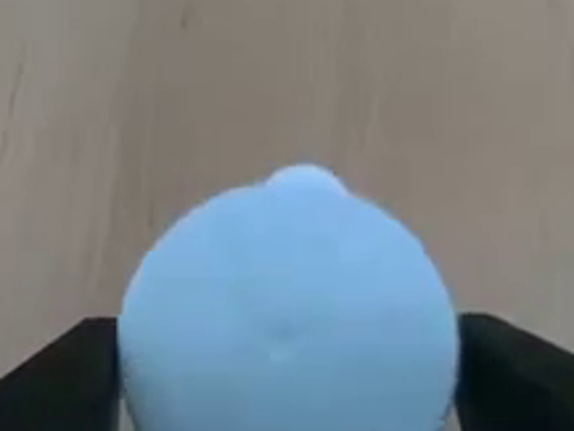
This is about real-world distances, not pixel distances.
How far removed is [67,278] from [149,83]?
0.049 meters

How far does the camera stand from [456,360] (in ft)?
0.323

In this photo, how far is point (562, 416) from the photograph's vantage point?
8.2cm

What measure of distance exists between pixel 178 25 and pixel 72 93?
0.030 metres

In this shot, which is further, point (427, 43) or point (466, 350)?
point (427, 43)

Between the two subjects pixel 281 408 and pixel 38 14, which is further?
pixel 38 14

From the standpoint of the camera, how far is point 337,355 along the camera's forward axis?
0.094 metres

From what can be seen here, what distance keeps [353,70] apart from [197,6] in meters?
0.040

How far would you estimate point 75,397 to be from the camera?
8.0 cm

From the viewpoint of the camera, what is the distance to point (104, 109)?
0.193 metres

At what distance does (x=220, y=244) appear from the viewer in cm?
9.8

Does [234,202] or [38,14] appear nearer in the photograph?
[234,202]

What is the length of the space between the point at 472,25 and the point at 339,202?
11.2 cm

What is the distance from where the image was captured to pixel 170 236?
0.331 ft

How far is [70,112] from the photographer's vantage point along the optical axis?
0.193m

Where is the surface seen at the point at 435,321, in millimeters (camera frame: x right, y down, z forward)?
(16, 12, 97)

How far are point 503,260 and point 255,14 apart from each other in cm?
7.9

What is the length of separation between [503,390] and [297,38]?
0.121 meters

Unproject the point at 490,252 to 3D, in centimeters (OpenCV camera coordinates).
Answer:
(4.2, 0.8, 18.3)

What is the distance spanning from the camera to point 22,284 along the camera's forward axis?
18.3 cm

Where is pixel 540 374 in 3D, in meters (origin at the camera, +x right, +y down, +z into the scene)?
(0.026, 0.016, 0.090)
